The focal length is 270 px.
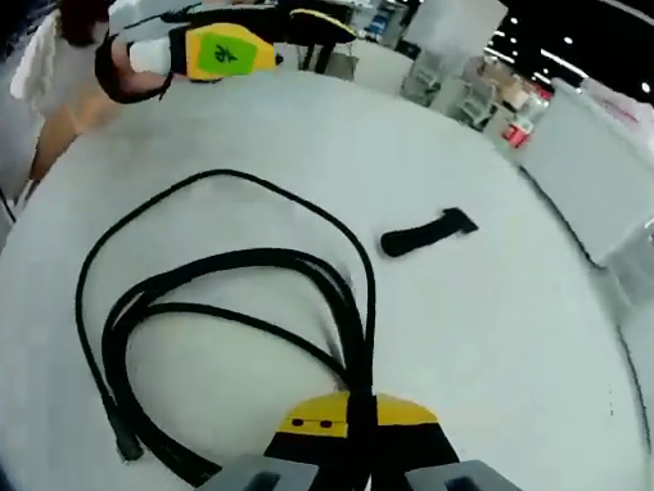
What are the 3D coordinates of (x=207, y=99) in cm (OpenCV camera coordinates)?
(-15.4, -17.9, 27.9)

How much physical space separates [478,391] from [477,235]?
0.164 m

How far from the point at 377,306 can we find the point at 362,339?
0.095ft

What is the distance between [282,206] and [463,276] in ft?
0.491

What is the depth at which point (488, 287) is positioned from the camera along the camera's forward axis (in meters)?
0.199

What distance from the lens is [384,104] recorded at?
44.9 centimetres

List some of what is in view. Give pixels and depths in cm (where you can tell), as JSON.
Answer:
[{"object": "black data cable", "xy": [247, 282]}, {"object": "white round table", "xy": [499, 325], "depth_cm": 17.4}, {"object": "black Velcro strap", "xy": [427, 232], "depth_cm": 21.5}]

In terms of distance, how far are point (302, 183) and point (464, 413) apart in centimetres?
19.8

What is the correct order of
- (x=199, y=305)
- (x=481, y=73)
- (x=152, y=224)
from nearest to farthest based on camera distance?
(x=199, y=305) → (x=152, y=224) → (x=481, y=73)

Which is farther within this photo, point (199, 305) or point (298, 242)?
point (298, 242)

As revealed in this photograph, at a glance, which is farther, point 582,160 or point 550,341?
point 582,160

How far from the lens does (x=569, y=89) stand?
13.77 inches

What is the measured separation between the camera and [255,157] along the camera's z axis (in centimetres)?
21.8

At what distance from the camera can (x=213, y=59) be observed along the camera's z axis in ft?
0.283

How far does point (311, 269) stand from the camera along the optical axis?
15.6 centimetres

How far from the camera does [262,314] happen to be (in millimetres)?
131

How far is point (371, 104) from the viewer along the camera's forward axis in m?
0.421

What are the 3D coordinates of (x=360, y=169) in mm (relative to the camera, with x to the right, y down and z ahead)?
(31, -74, 254)
